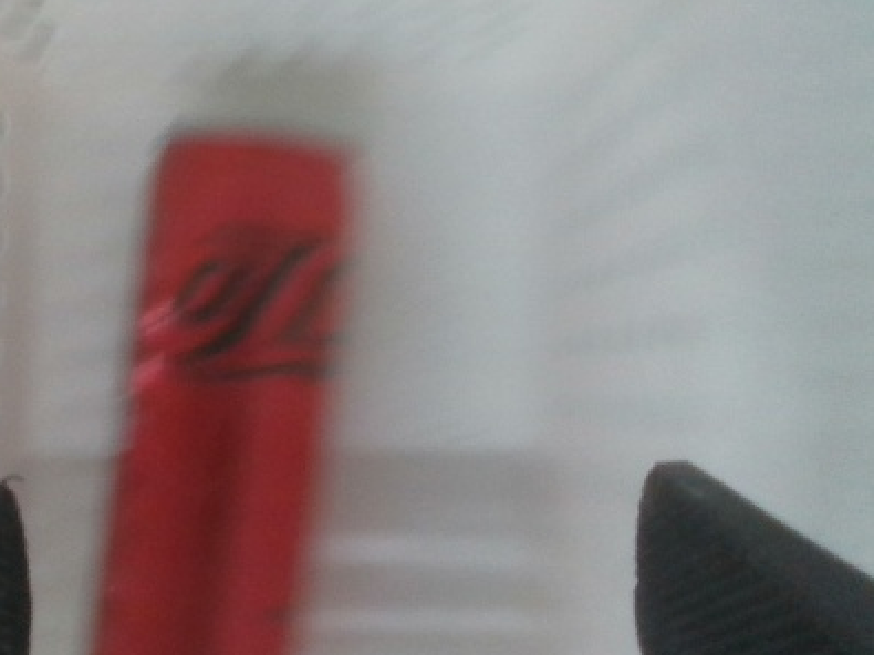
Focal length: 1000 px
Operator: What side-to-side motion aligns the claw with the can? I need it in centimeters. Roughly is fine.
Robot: left by 2
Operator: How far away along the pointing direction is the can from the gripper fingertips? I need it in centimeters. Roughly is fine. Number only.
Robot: 10
